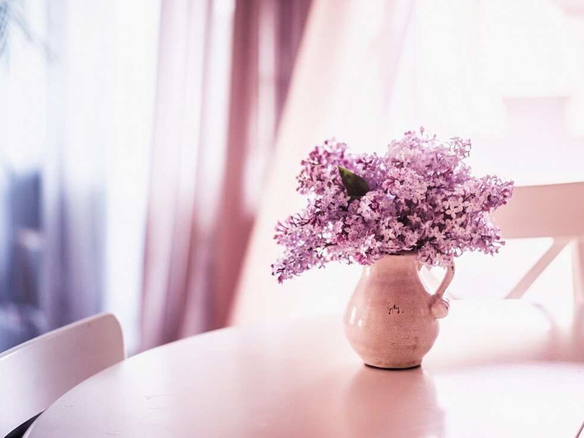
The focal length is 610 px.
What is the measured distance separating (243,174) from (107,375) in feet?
6.47

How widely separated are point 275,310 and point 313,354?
1.83m

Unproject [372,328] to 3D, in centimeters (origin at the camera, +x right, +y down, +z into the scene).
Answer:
(12, 16, 89)

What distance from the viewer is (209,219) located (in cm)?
281

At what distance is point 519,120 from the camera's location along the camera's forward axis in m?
2.50

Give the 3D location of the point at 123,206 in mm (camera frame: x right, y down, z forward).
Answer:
(-753, -55, 2703)

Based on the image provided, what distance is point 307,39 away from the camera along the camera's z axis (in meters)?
2.80

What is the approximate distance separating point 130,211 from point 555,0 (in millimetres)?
1986

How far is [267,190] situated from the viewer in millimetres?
2860

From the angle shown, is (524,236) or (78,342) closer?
(78,342)

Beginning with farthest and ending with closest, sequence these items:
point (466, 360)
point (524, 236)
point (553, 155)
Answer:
point (553, 155) > point (524, 236) > point (466, 360)

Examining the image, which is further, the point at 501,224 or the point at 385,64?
the point at 385,64

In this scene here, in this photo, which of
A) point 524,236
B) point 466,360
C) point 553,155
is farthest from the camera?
point 553,155

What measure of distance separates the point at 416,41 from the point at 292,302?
1284 mm

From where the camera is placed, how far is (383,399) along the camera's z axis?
0.77 metres

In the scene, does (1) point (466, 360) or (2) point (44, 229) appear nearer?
(1) point (466, 360)

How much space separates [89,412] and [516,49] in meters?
2.31

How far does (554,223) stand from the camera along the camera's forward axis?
1.72 m

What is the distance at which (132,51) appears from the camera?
2.71m

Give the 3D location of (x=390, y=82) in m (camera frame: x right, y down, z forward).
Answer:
(0.43, -0.60, 2.69)

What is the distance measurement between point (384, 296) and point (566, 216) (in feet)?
3.42

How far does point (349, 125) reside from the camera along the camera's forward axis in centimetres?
276

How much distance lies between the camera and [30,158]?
2480 mm
